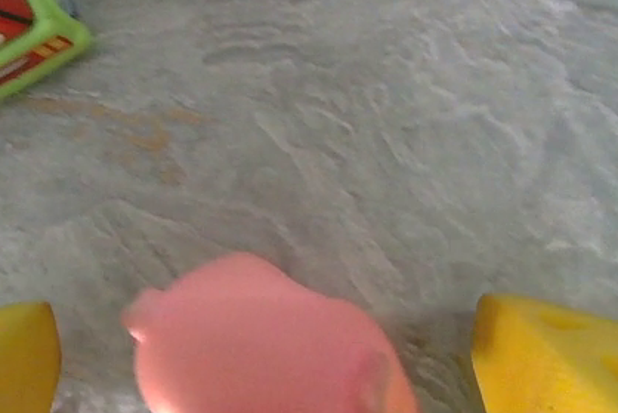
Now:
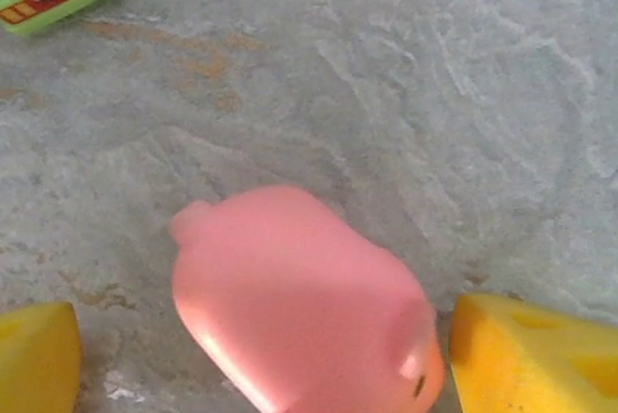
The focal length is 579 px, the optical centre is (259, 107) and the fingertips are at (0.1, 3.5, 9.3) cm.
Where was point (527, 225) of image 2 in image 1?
[466, 288]
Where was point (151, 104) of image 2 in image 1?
[96, 179]
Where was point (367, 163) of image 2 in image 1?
[309, 232]
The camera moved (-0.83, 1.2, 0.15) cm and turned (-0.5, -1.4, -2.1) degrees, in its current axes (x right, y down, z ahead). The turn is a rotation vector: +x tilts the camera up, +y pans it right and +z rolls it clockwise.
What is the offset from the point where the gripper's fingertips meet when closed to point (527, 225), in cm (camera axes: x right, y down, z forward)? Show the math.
Same point in image 1: (466, 288)
Lens distortion: small
With the camera's turn undone = (466, 288) rotated by (0.5, 1.4, 2.1) degrees = (475, 292)
Shift in y = 292 - 225 = 67 px
Pixels from centre = 292 - 107 = 185 px
Depth = (focal length × move down - pixels from centre × move ahead) / shift = (579 × 1.2 - 185 × 0.15) / 67 = (694.8 - 27.75) / 67 = 667.05 / 67 = 10.0 cm
Right of the camera = (x - centre x) × depth / focal length = (527 - 259) × 10.0 / 579 = 4.6 cm
Down from the camera = (y - centre y) × depth / focal length = (225 - 107) × 10.0 / 579 = 2.0 cm
Offset = (right, down, depth) - fingertips = (4.6, 2.0, 10.0) - (0.1, 3.5, 9.3) = (4.5, -1.5, 0.7) cm
Between the fingers? maybe
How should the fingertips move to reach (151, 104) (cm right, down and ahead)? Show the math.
Same point in image 1: (96, 179)
Lens distortion: small
With the camera's turn undone = (96, 179) rotated by (0.5, 1.4, 2.1) degrees = (109, 168)
Shift in y = 168 - 104 = 64 px
Pixels from centre = 168 - 107 = 61 px
Depth = (focal length × move down - pixels from centre × move ahead) / shift = (579 × 1.2 - 61 × 0.15) / 64 = (694.8 - 9.15) / 64 = 685.65 / 64 = 10.7 cm
Right of the camera = (x - centre x) × depth / focal length = (151 - 259) × 10.7 / 579 = -2.0 cm
Down from the camera = (y - centre y) × depth / focal length = (104 - 107) × 10.7 / 579 = -0.1 cm
Offset = (right, down, depth) - fingertips = (-2.0, -0.1, 10.7) - (0.1, 3.5, 9.3) = (-2.1, -3.6, 1.4) cm
Between the fingers? no
